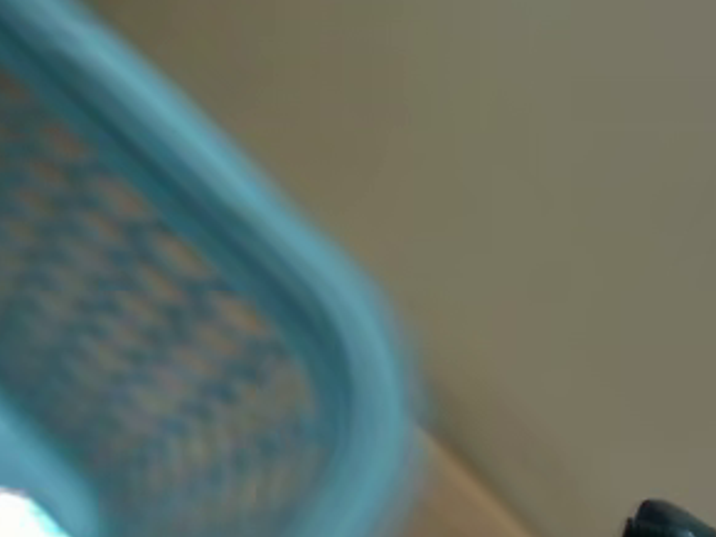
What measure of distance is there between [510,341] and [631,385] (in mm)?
81

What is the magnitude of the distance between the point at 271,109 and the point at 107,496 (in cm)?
28.5

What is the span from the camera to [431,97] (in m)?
0.500

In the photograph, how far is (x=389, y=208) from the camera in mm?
562

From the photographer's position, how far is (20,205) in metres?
0.342

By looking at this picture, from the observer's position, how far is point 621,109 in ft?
1.470

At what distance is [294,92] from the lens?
21.66 inches

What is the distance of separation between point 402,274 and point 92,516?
0.272 meters

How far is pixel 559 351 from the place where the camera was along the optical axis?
21.84 inches

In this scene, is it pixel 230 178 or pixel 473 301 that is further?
pixel 473 301

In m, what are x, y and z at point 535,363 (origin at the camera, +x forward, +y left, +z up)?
(0.573, -0.120, -0.066)

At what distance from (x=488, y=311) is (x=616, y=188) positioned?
0.133 metres

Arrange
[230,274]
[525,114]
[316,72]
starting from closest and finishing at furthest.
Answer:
1. [230,274]
2. [525,114]
3. [316,72]

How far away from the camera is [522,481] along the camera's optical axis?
64.2 centimetres

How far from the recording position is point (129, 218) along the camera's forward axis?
0.311 metres

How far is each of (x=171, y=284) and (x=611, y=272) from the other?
29.2 cm

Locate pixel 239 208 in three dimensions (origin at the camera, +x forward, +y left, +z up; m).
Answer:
(0.276, 0.042, 0.021)

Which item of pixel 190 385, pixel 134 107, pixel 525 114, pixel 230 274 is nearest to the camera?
pixel 134 107

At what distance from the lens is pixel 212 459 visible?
0.368 metres

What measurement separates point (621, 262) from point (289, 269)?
11.06 inches

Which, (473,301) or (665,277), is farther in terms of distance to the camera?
(473,301)

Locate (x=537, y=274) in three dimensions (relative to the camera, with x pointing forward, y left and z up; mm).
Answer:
(532, -113, -4)

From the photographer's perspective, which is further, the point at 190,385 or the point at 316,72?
the point at 316,72
